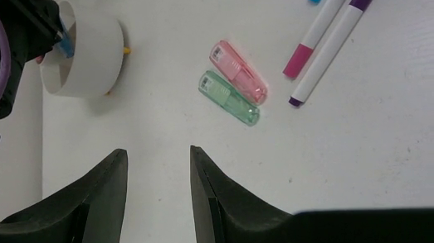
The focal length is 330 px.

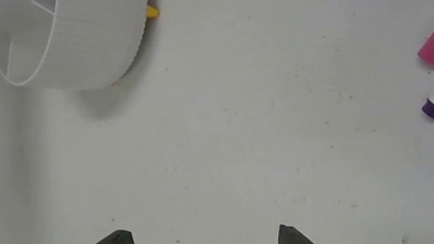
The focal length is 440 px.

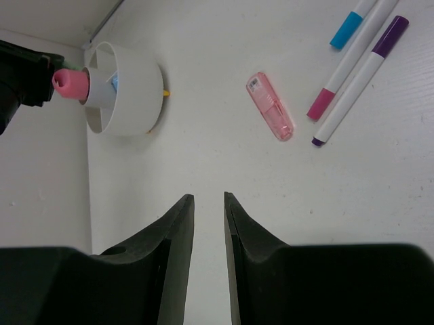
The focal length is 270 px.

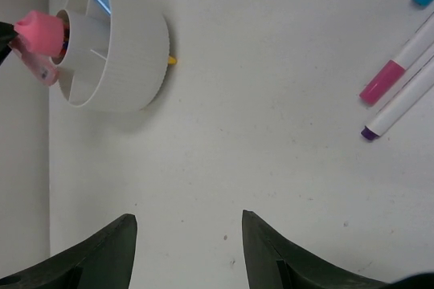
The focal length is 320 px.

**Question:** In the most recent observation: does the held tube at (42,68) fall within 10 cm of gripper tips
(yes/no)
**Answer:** No.

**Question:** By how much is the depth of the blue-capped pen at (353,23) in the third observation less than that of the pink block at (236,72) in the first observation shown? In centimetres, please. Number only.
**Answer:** 10

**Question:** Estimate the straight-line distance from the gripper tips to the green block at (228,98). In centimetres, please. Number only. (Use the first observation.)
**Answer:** 21

